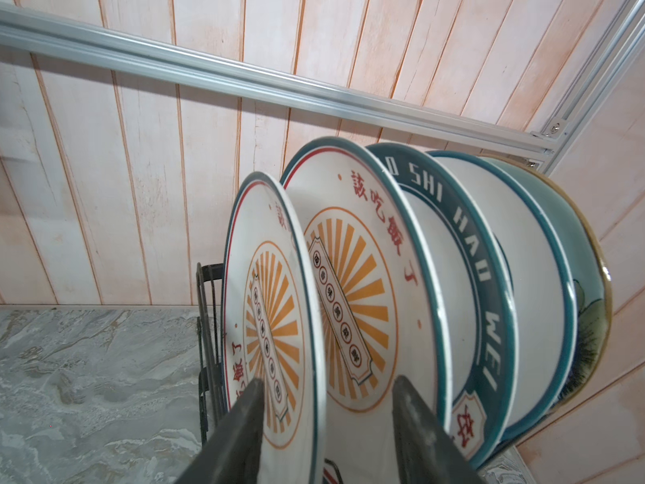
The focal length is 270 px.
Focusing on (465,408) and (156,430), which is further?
(156,430)

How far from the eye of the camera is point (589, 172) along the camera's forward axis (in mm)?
399

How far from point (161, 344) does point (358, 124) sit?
0.446 meters

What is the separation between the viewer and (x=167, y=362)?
0.422m

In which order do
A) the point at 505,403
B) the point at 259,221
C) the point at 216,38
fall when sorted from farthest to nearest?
1. the point at 216,38
2. the point at 259,221
3. the point at 505,403

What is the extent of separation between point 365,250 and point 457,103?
365 mm

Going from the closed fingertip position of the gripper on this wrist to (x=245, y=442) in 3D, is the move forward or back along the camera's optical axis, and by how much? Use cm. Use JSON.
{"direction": "back", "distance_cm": 2.2}

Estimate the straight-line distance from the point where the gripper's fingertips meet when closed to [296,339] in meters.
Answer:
0.041

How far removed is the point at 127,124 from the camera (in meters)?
0.350

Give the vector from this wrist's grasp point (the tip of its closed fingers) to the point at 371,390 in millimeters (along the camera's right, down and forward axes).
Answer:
(26, 27, 53)

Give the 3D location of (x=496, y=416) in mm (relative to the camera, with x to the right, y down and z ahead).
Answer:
(73, 68, 113)

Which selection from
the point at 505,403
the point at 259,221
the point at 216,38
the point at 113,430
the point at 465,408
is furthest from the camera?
the point at 113,430

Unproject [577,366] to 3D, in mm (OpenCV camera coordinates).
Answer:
(154, 70, 160)

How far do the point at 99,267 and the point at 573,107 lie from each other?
0.787 metres

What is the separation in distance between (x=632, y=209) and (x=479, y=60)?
11.02 inches

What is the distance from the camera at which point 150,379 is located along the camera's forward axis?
0.400 metres

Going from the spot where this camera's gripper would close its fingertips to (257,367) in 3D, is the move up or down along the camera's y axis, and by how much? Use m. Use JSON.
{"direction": "down", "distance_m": 0.031}

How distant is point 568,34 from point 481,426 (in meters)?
0.500

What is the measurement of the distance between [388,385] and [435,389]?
0.049m

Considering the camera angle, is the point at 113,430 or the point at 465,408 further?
the point at 113,430

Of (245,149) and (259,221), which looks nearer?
(259,221)

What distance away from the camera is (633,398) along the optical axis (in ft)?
1.126

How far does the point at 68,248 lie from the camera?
426 millimetres

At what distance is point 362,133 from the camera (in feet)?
1.330

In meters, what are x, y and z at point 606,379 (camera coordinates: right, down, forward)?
(0.395, 0.178, 0.370)

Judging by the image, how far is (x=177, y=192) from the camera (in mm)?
410

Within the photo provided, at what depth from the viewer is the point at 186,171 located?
39.5 centimetres
